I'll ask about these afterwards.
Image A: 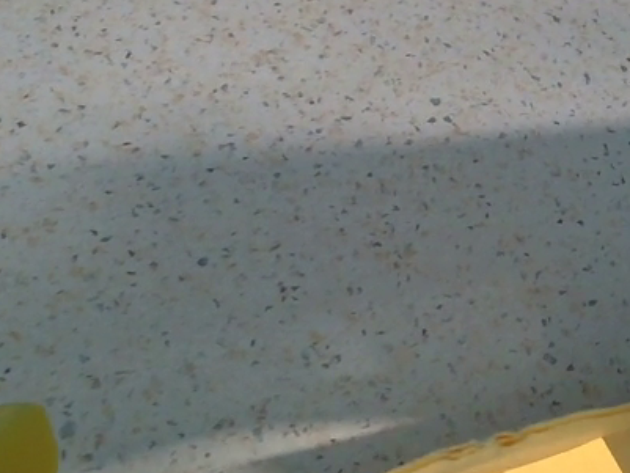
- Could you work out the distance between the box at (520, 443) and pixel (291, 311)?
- Around 8cm, point to point.
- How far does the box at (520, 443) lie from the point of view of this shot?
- Estimated at 19cm.
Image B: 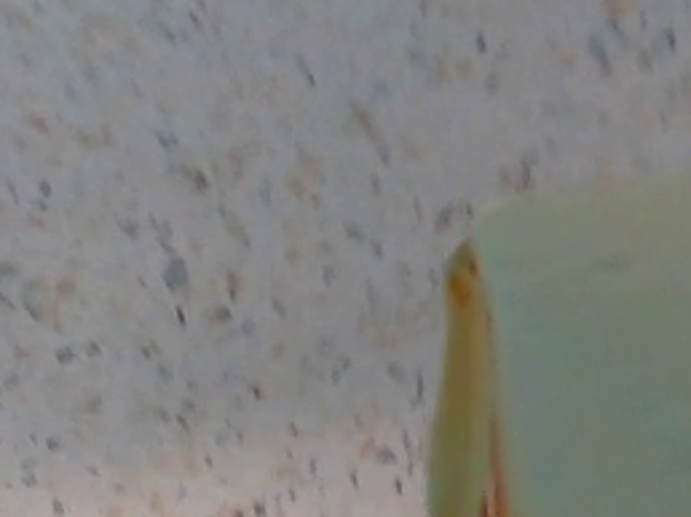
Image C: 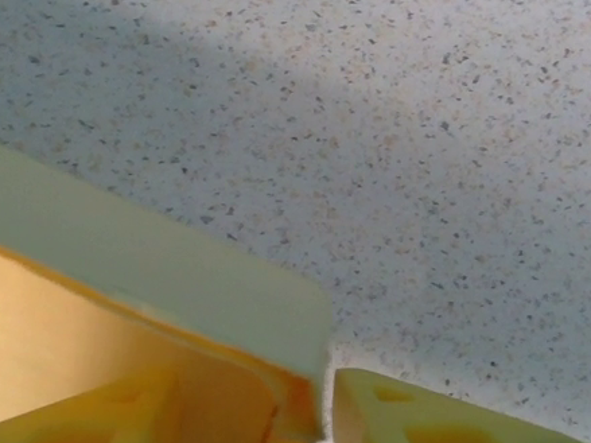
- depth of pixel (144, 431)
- Roughly 7cm.
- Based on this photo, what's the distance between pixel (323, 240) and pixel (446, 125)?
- Straight line: 8cm.
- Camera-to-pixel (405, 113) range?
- 23cm or so.
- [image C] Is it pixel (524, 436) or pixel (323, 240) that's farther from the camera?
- I think pixel (323, 240).
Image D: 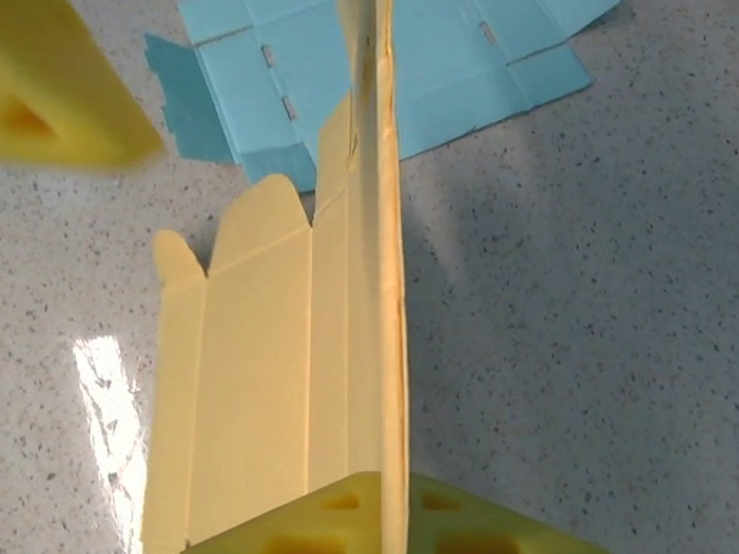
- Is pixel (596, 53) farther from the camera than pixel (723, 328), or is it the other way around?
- Pixel (596, 53).
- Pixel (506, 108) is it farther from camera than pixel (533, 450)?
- yes
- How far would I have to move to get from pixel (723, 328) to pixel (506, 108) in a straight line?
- Straight line: 19cm.
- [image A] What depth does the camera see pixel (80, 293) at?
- Pixel (80, 293) sits about 20cm away.
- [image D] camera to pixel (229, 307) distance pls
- Somewhere near 30cm.
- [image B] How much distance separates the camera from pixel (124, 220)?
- Maybe 17cm.
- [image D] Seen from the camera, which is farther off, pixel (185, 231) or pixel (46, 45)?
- Pixel (185, 231) is the more distant one.
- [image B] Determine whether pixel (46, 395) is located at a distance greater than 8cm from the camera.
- yes
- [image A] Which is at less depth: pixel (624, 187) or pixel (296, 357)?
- Should be pixel (296, 357).
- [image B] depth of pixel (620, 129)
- The camera is 15cm from pixel (620, 129).
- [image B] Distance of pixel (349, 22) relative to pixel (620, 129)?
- 4cm
